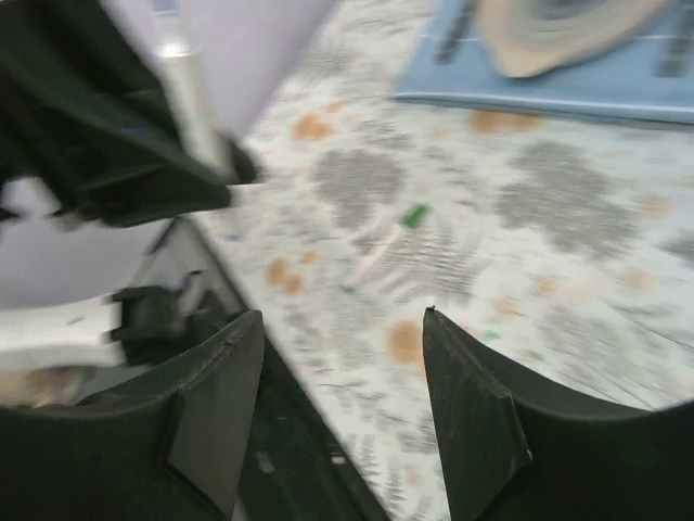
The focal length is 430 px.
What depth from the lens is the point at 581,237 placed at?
333 millimetres

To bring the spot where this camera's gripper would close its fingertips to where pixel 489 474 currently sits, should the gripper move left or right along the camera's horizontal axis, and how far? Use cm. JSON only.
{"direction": "right", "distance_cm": 2.7}

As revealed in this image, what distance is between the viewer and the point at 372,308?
435mm

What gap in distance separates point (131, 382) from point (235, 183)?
121mm

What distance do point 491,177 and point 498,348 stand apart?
0.160 metres

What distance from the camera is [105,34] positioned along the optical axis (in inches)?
7.51

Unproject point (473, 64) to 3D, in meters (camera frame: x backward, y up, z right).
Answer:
(-0.450, 0.213, 0.134)

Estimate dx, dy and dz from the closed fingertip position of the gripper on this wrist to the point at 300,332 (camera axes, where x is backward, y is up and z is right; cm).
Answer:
(-33.5, -5.7, -5.1)

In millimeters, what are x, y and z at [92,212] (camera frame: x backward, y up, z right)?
(-204, 26, -123)

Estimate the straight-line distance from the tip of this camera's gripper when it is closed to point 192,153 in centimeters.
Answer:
10.0

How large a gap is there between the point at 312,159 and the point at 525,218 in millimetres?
304

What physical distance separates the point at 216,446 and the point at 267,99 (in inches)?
27.97

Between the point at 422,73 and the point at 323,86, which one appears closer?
the point at 422,73

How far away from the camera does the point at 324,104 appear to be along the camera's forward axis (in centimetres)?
59.6

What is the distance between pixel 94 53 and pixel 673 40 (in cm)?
40.6

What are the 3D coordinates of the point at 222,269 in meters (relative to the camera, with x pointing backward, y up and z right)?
(-0.618, -0.006, -0.181)

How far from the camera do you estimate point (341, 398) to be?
42.3 centimetres

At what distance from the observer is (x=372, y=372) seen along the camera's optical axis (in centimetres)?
41.1

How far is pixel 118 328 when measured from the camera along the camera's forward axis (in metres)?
0.435

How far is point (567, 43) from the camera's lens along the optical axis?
1.235 feet

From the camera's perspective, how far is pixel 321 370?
44.9cm

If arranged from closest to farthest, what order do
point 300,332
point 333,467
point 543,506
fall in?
point 543,506, point 333,467, point 300,332

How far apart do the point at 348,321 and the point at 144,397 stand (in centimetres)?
37.8

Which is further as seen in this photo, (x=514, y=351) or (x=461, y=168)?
(x=461, y=168)

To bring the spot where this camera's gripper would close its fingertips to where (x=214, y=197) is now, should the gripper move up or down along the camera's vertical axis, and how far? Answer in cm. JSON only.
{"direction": "up", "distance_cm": 4.8}

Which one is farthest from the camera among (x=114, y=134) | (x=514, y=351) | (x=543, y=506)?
(x=514, y=351)

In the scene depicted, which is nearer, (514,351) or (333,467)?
(514,351)
